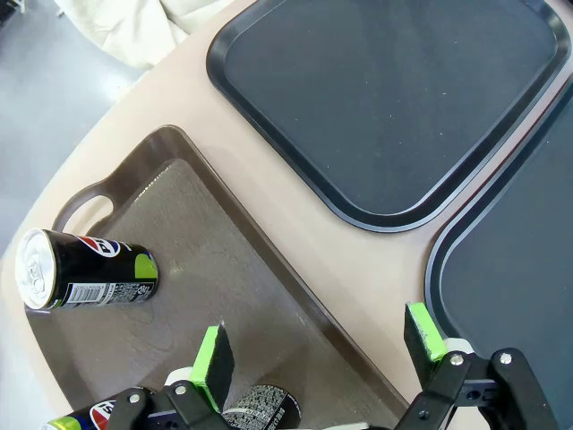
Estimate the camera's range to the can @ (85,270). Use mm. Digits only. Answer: 180
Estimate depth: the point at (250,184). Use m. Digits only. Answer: 0.266
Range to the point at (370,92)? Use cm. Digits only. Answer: 25.5
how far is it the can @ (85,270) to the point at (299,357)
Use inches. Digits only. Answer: 6.6
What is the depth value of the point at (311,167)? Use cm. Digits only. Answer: 25.4
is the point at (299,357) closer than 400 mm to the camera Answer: yes
